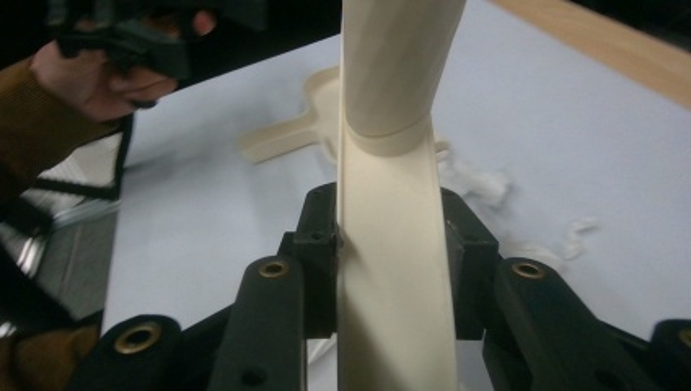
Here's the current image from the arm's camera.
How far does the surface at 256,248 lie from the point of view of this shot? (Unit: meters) roughly 0.286 m
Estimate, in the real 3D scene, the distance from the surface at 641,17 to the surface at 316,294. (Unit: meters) roughly 1.666 m
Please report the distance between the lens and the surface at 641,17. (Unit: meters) roughly 1.220 m
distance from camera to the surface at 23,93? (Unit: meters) roughly 0.293 m
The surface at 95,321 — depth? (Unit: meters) roughly 0.396 m
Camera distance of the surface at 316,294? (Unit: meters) roughly 0.079 m
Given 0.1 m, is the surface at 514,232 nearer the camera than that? no
